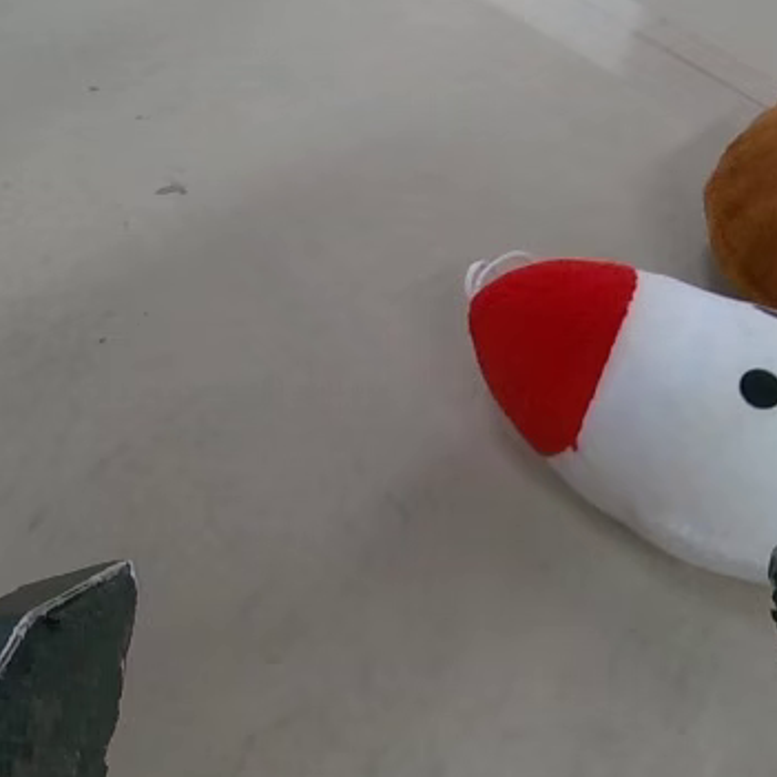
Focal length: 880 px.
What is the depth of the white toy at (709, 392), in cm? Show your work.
Physical size ≈ 5.7 cm
Edges: (661, 551), (737, 301)
Size in the image = √((737 − 661)² + (551 − 301)²) = 261 px
Distance from the camera = focal length × physical size ÷ size in the image = 880 × 5.7 ÷ 261 = 19.2 cm
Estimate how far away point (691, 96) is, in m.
0.324
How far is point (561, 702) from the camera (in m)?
0.178
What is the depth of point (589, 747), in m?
0.174
